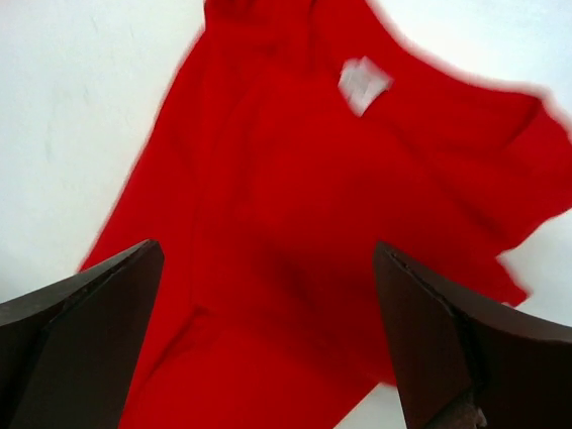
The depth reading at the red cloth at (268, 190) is 27.2 centimetres.
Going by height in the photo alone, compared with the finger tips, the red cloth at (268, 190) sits higher.
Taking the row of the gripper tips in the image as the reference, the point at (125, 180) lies above it.
